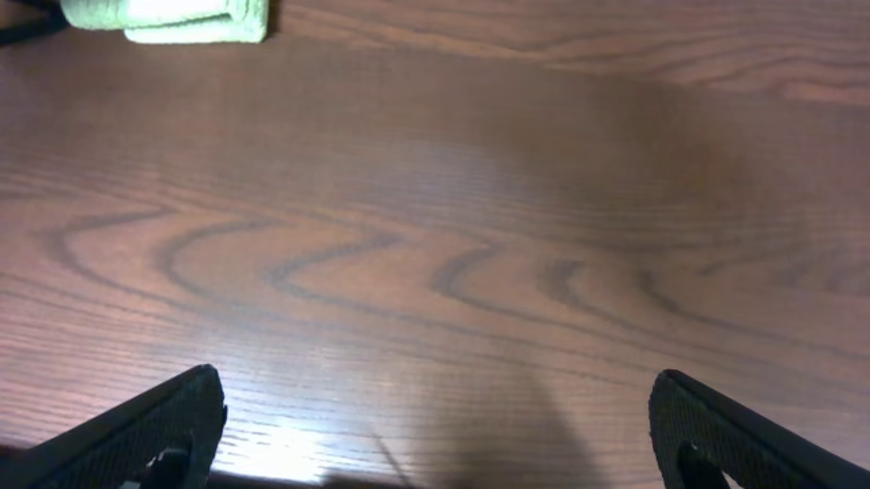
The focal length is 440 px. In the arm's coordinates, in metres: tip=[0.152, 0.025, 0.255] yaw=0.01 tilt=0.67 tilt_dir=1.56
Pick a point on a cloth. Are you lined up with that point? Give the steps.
Cloth: at (155, 21)
Going straight down, the gripper lands at: (428, 364)
Error right in the picture ≈ -0.243 m
Error up in the picture ≈ 0.292 m
Picture right, in the arm's axes = (cos(yaw), sin(yaw)) = (cos(0.01), sin(0.01)) = (1.000, 0.010)
Picture up, in the arm's axes = (-sin(yaw), cos(yaw)) = (-0.010, 1.000)
Move = error right × picture right + error up × picture up = -0.243 × (1.000, 0.010) + 0.292 × (-0.010, 1.000) = (-0.246, 0.290) m
Target = tip + move = (0.152, 0.025) + (-0.246, 0.290) = (-0.094, 0.315) m
Length of the move = √((-0.246)² + 0.290²) = 0.380 m
Lined up (within 0.02 m)? 0.380 ≥ 0.02, so no
